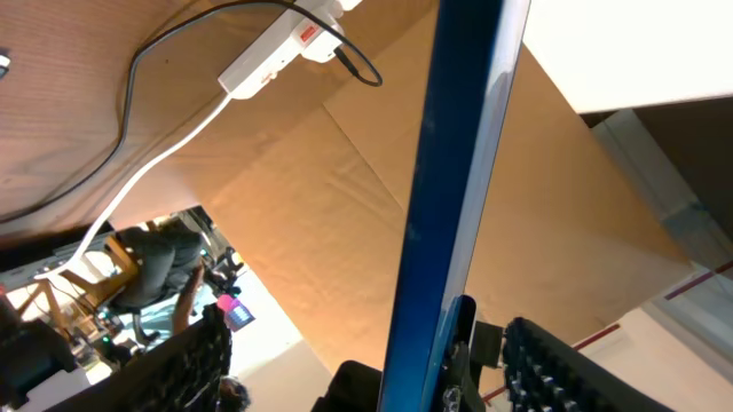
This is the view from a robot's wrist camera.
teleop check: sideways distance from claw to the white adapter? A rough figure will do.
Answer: Left: 80 mm.
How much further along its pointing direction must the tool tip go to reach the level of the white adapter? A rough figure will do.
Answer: Approx. 362 mm.
